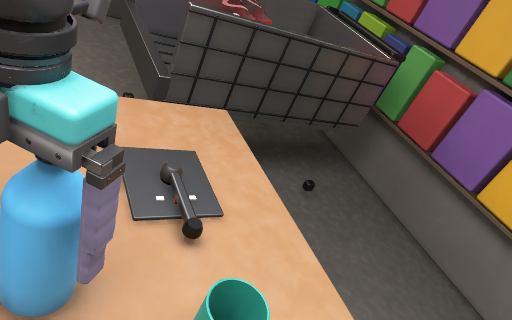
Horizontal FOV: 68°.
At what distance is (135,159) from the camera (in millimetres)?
654

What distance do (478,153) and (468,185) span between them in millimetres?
168

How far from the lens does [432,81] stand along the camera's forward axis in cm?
210.8

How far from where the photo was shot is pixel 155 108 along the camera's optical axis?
82.2 centimetres

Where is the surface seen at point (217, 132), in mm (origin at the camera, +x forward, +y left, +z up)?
(844, 86, 61)

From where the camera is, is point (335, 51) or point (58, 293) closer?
point (58, 293)

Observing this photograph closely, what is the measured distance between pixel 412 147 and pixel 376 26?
81.8 cm

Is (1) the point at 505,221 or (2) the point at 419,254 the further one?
(2) the point at 419,254

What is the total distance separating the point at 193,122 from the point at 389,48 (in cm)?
146.9

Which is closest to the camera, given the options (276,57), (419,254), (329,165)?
(276,57)

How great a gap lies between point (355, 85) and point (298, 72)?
34.8 centimetres

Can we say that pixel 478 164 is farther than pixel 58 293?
Yes

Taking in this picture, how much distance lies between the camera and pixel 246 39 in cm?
139.7

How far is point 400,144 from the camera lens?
2381mm

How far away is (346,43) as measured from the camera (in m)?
2.060

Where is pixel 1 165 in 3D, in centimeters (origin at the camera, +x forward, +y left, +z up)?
(54.4, 36.5, -0.8)

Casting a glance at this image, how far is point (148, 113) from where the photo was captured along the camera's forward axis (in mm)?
796

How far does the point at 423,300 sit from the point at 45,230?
196.2 centimetres

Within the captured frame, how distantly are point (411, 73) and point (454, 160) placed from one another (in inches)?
22.67

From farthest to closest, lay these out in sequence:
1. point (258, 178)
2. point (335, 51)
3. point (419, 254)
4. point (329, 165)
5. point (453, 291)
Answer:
point (329, 165), point (419, 254), point (453, 291), point (335, 51), point (258, 178)

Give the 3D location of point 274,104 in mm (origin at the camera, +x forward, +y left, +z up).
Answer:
(1664, -81, 243)

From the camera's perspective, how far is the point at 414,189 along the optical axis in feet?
7.500

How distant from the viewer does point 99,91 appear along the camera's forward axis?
0.260 m
